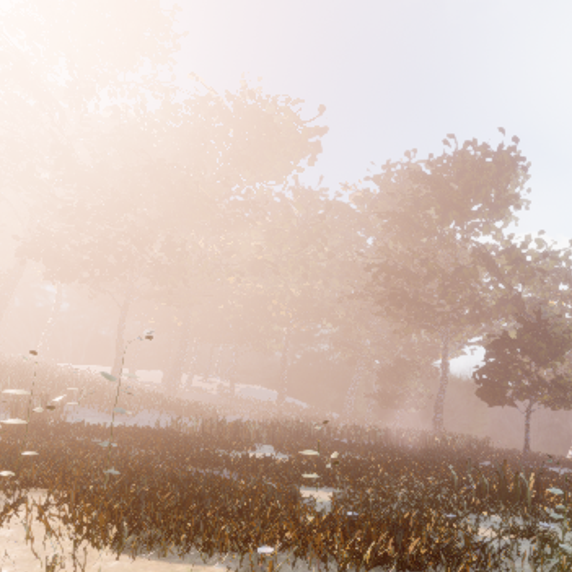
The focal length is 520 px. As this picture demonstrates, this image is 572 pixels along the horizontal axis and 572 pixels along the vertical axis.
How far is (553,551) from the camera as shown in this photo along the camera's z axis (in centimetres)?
764

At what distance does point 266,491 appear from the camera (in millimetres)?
9698

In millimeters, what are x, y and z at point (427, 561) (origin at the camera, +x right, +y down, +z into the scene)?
(1923, 3721, 6694)

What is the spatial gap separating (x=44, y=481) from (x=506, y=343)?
27.1m

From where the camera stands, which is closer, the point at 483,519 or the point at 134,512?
the point at 134,512

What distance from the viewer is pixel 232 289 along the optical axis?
7244cm

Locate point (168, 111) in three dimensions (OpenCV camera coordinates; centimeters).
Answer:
(-1134, -1697, 5341)

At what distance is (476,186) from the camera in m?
44.9

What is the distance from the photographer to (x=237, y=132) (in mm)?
58168

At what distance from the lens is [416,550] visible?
6736 millimetres

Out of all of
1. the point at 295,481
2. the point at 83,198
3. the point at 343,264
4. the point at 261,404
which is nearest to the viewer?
the point at 295,481

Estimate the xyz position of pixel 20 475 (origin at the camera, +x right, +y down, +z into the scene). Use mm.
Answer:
(-4503, 3252, 8992)

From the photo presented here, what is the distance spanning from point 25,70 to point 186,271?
1951 cm

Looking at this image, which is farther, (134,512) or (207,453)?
(207,453)

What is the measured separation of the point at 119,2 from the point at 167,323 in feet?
137

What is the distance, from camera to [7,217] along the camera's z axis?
66252mm

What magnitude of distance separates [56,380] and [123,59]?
3193 centimetres

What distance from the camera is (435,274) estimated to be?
136 ft

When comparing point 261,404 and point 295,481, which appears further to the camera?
point 261,404

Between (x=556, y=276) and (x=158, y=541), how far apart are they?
154ft

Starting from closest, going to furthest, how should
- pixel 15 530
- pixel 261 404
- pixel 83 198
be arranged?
pixel 15 530 < pixel 83 198 < pixel 261 404

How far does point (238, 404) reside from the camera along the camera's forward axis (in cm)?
6877

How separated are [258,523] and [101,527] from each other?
2.01m
